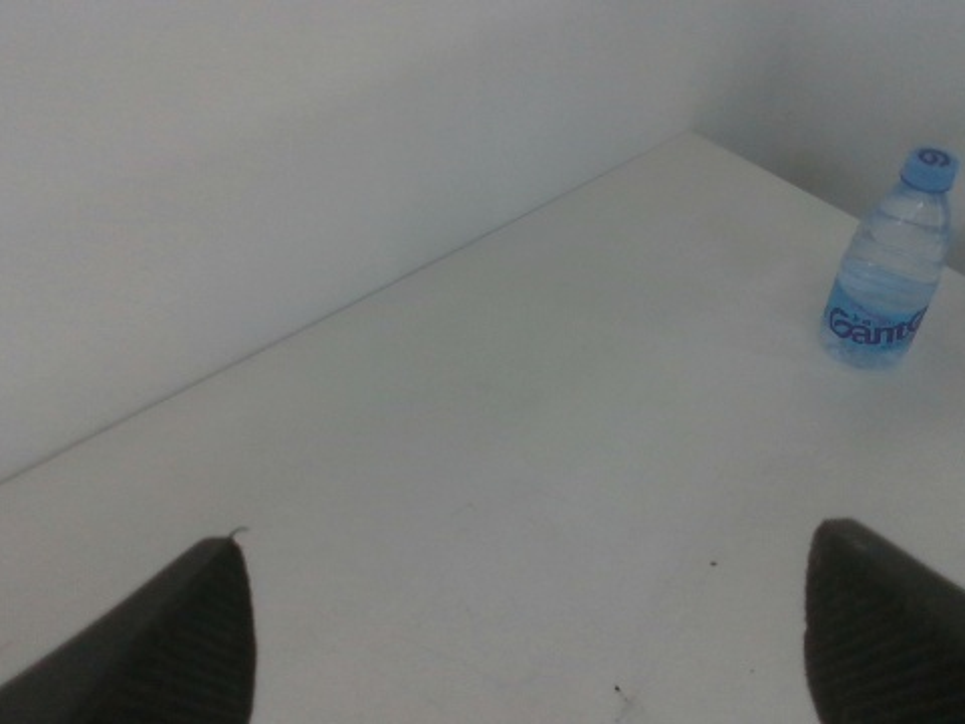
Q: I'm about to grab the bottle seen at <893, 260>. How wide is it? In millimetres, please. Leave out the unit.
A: 59
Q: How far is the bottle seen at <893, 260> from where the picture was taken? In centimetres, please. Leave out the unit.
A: 59.5
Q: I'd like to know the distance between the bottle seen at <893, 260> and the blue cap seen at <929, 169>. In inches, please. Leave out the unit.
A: 2.6
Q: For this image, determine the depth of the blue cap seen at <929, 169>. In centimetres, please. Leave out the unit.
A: 55.4
